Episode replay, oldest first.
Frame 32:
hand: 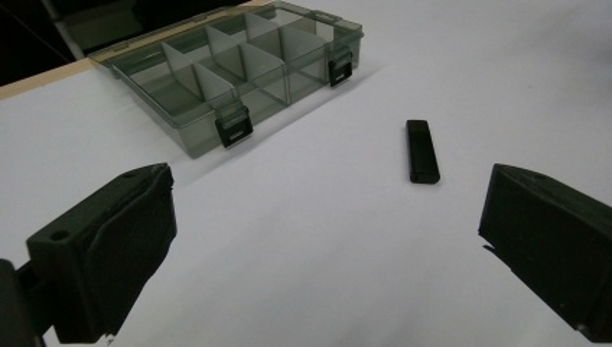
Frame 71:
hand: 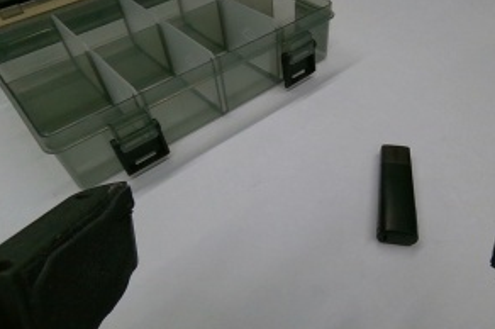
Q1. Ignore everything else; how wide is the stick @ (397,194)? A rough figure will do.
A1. About 0.02 m.

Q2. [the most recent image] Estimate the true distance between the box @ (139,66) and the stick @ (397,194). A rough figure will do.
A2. About 0.20 m.

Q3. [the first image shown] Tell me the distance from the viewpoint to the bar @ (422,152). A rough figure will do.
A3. About 0.22 m.

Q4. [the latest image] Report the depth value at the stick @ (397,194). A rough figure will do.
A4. About 0.18 m.

